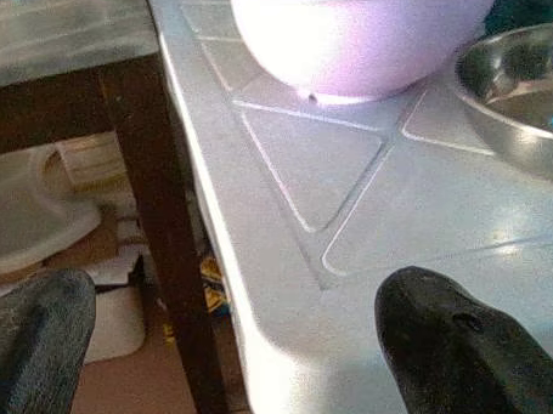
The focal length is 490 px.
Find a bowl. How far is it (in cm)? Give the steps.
Position in the image: (345, 40)
Endpoints: (244, 40), (468, 40)
Size in the image = 468 - 244 = 224 px
Physical size ≈ 10.6 cm
Distance from the camera = focal length × physical size / size in the image = 490 × 10.6 / 224 = 23.2 cm
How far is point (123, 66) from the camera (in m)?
0.455
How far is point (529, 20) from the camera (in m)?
0.270
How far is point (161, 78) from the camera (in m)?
0.467
